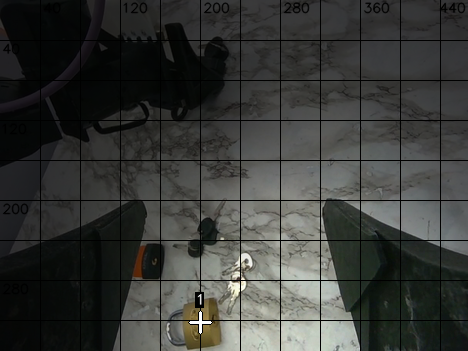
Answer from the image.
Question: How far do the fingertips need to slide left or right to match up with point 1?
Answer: That's 44 mm left.

